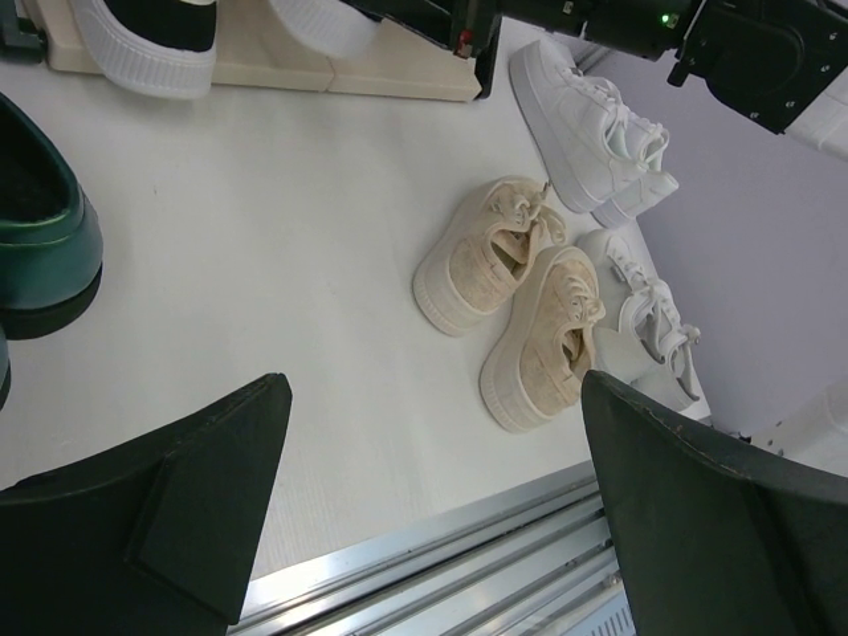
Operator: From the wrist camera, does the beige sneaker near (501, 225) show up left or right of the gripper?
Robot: right
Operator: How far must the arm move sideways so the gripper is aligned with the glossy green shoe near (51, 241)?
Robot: left by 17.2 cm
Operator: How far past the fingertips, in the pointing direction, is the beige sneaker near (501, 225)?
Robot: ~29.6 cm
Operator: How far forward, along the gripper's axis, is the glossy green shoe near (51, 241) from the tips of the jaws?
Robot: ~9.1 cm
